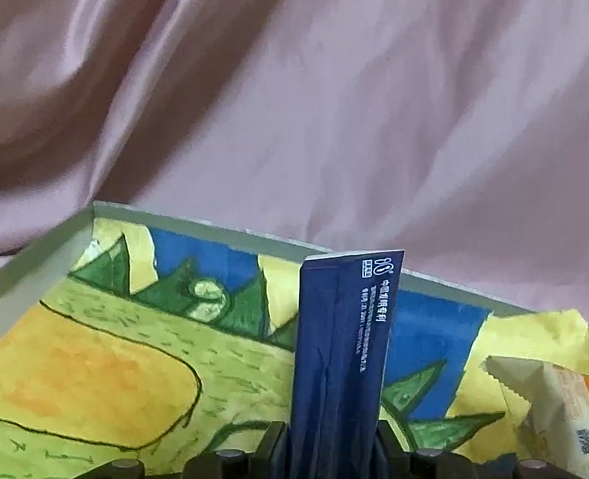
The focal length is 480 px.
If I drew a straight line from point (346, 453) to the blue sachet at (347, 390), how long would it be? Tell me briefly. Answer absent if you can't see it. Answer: Roughly 0.6in.
